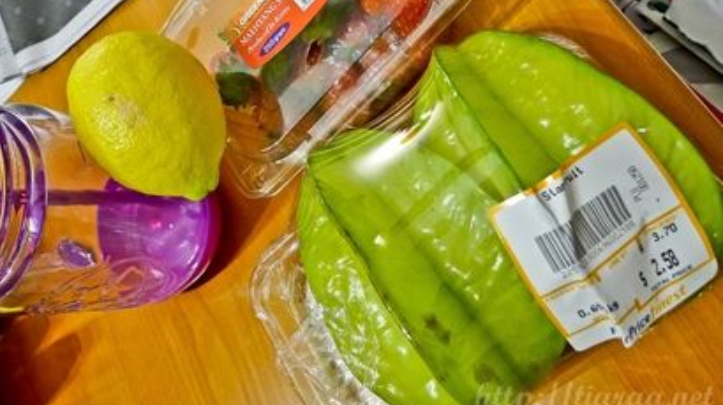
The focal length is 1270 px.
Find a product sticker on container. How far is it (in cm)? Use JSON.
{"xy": [284, 2], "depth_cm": 62.4}
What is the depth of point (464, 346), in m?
0.523
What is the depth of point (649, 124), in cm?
50.9
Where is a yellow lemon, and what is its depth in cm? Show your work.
Position in the image: (149, 115)
Endpoints: (94, 44), (210, 191)
Span in pixels = √((210 - 94)² + (191 - 44)²) = 187 px
Physical span ≈ 8.5 cm
Depth = focal length · physical span / span in pixels = 1270 · 8.5 / 187 = 57.7 cm
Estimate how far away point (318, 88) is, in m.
0.632
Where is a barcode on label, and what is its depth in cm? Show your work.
Position in the image: (584, 231)
Endpoints: (545, 259), (621, 199)
Span in pixels = √((621 - 545)² + (259 - 199)²) = 97 px
Physical span ≈ 3.9 cm
Depth = focal length · physical span / span in pixels = 1270 · 3.9 / 97 = 51.1 cm
